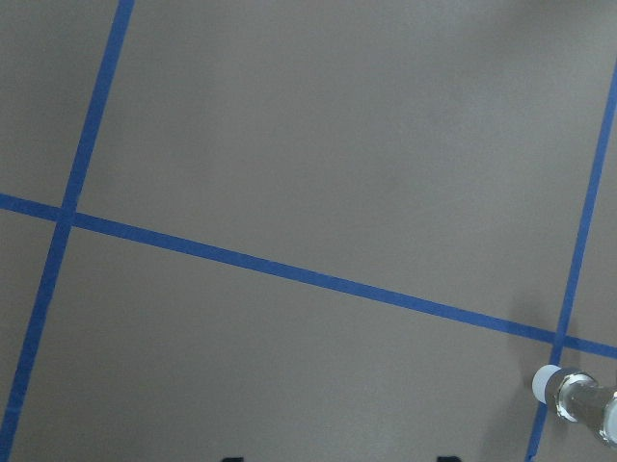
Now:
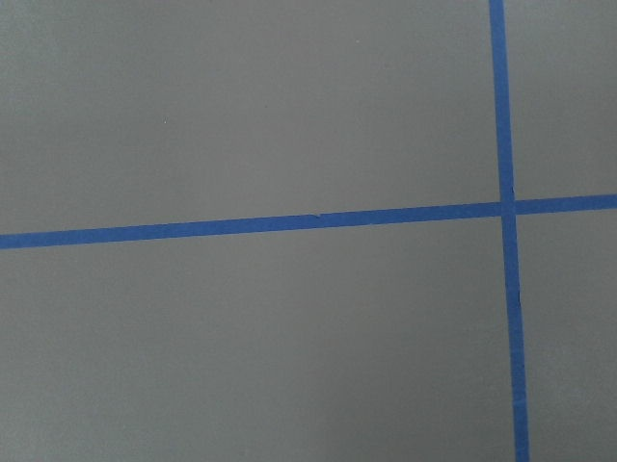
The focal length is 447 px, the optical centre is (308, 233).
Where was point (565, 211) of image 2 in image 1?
[123, 237]
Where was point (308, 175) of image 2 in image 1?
out of view
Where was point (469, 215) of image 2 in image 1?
[23, 210]
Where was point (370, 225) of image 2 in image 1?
out of view
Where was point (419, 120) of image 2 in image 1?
[3, 102]
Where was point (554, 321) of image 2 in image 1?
[77, 340]
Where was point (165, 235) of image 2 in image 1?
out of view
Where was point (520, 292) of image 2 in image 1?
[51, 301]
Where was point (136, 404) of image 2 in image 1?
out of view
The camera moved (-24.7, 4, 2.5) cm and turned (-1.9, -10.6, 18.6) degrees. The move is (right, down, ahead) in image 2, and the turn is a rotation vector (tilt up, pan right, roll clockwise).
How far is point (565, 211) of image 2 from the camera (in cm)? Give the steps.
In image 1: (123, 237)
Lens distortion: small
Without the rotation = (123, 237) rotated by (1.9, 10.6, -18.6) degrees = (221, 265)
Parallax in x = 221 - 565 = -344 px
Pixels from centre = 221 - 308 = -87 px
Depth = (focal length * move right - pixels from centre * move ahead) / parallax = (447 * (-24.7) - (-87) * 2.5) / (-344) = (-11040.9 - (-217.5)) / (-344) = -10823.4 / (-344) = 31.5 cm
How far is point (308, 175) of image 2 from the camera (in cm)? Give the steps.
In image 1: out of view, so can't triangulate
Estimated depth ≈ 31.4 cm
